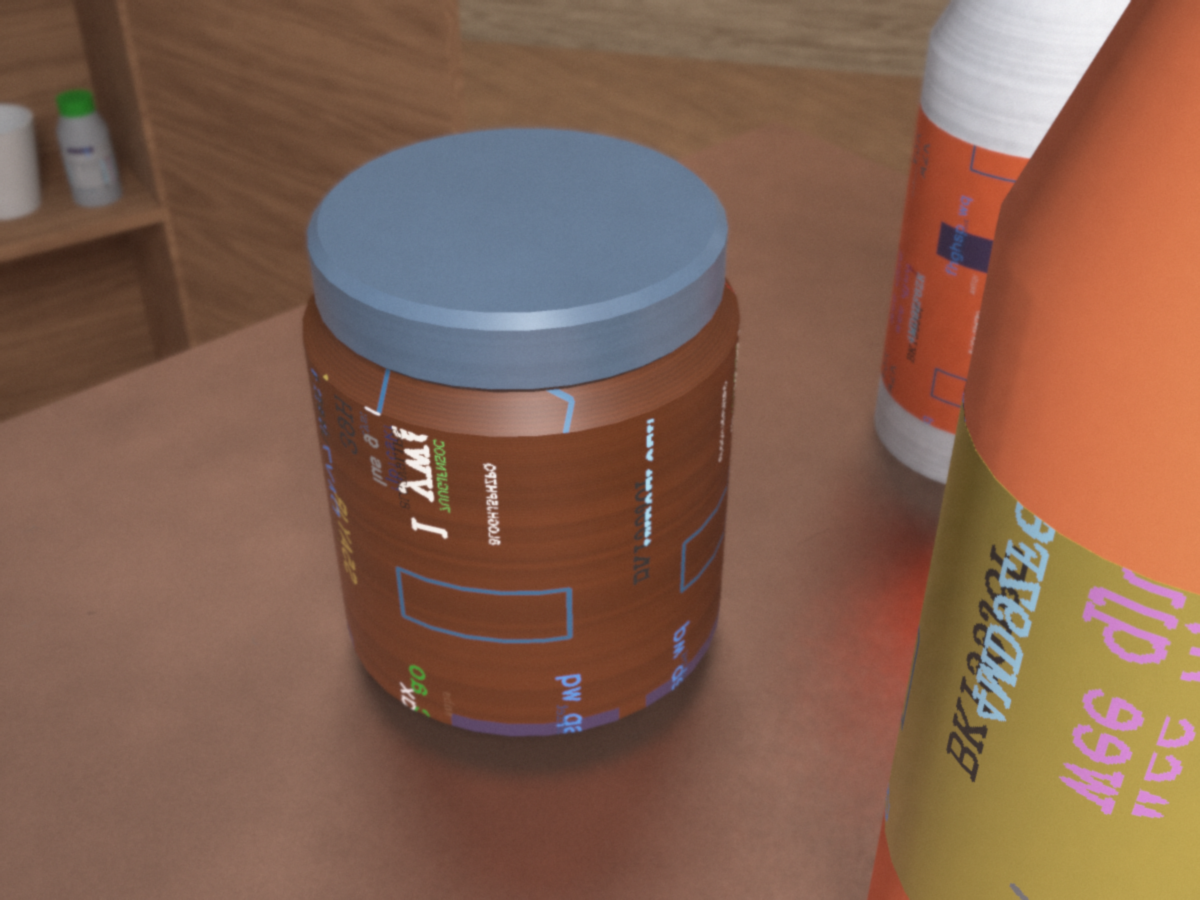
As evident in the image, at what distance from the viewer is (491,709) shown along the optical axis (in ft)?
0.850

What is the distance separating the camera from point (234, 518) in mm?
325

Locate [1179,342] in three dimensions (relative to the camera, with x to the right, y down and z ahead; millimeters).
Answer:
(53, -10, 124)

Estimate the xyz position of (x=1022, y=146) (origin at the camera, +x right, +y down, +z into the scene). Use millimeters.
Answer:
(87, -62, 280)

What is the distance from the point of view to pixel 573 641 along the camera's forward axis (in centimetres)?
24.9

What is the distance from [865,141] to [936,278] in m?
2.442

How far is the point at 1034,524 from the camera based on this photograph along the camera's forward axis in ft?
0.477

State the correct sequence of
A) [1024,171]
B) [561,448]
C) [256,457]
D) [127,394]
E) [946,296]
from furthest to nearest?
[127,394], [256,457], [946,296], [561,448], [1024,171]

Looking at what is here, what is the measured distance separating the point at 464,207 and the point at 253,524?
0.385 ft

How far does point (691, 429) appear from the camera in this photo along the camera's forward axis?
0.236 meters

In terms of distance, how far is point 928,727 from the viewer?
17.9 cm

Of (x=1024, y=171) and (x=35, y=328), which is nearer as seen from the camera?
(x=1024, y=171)

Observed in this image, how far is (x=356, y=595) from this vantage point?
0.264 m

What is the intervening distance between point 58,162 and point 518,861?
1.192 metres

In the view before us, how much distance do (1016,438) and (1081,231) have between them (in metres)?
0.024

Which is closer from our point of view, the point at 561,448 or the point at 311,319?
the point at 561,448

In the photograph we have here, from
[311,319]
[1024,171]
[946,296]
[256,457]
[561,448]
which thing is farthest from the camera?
[256,457]

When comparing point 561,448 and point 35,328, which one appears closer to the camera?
point 561,448

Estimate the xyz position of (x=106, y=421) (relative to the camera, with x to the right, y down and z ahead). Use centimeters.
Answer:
(-12.9, -0.7, 35.6)

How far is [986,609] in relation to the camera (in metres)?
0.158

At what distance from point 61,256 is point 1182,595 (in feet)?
4.505

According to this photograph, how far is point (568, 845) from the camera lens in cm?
25.0

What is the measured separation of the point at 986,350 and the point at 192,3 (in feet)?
3.320
